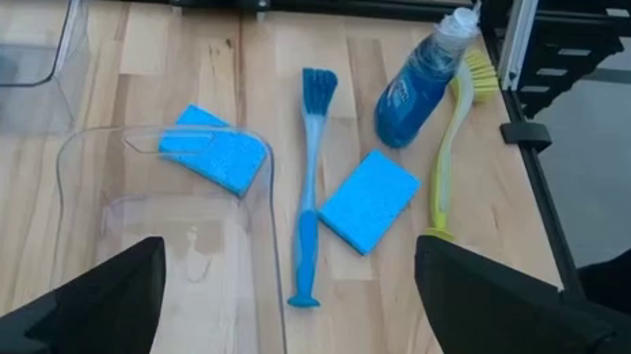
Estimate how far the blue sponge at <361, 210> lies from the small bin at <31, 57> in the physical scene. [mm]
Somewhere around 410 millimetres.
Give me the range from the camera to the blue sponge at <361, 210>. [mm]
I'd estimate 444 millimetres.
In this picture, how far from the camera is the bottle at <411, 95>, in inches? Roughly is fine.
It's about 17 inches away.
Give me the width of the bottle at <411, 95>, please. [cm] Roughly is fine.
About 5 centimetres, judging by the image.
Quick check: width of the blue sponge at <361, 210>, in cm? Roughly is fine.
About 6 centimetres.
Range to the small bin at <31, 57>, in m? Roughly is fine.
It's 0.51 metres away.
